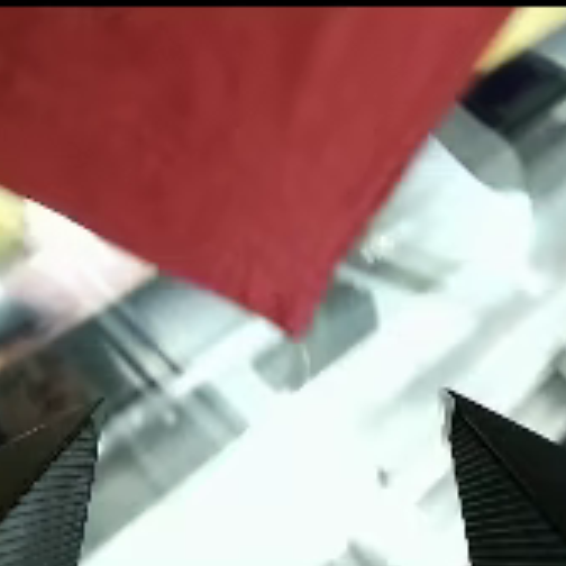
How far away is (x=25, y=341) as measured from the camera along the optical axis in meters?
0.209

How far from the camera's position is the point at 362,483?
0.375m

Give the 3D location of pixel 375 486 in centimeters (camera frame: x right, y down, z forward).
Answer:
(4.5, 9.8, 38.8)

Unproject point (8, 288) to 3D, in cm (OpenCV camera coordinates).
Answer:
(-6.8, 0.1, 19.8)

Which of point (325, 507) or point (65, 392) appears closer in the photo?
point (65, 392)

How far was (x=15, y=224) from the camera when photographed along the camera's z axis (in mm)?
190

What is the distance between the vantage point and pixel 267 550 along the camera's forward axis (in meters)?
0.345

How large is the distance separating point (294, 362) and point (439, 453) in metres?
0.169

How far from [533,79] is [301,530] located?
21.4cm

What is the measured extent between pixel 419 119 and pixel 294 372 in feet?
0.322

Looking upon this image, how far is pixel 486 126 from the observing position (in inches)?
12.42

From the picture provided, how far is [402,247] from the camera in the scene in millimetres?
303

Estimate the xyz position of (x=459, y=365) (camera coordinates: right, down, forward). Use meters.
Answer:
(0.084, 0.039, 0.385)

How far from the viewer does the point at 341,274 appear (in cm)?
28.6

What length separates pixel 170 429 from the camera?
0.256m

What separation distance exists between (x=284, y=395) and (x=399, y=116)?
10.5 cm

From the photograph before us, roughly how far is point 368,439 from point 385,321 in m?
0.067

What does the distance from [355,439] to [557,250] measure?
0.138 m

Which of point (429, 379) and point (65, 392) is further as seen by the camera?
point (429, 379)

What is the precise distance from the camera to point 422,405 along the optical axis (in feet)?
1.242

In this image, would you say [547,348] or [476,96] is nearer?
[476,96]
